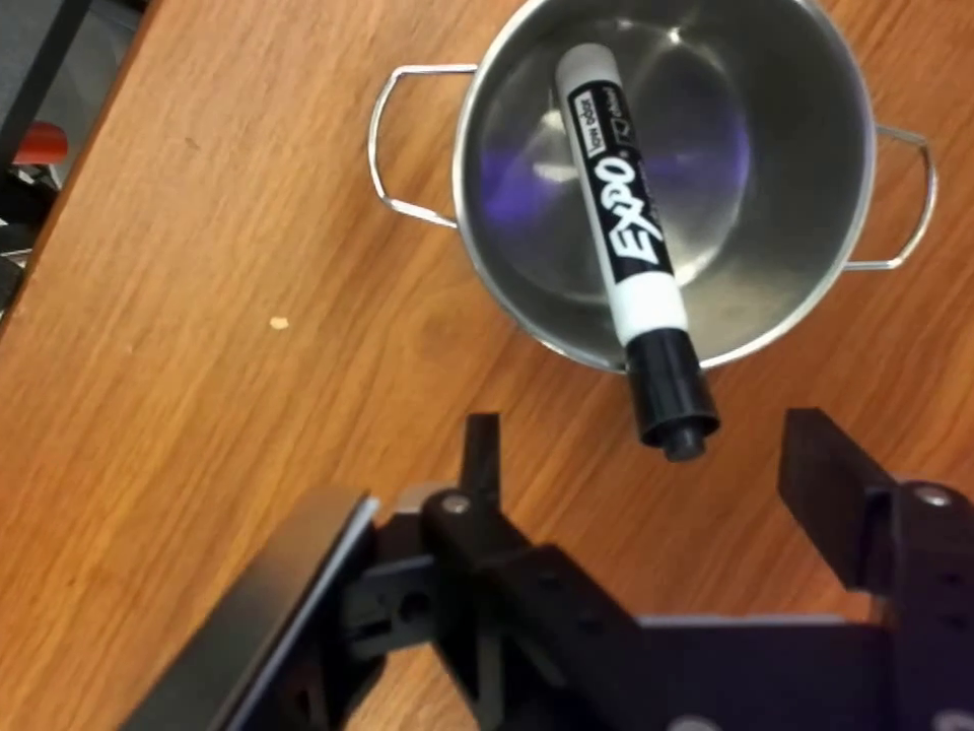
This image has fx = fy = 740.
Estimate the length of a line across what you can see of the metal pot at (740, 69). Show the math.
Physical size ≈ 17.9 cm
Edge pixels: (374, 185), (935, 185)
Size in pixels = 935 - 374 = 561 px
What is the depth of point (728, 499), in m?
0.263
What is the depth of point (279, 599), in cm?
9.3
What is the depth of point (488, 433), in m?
0.152
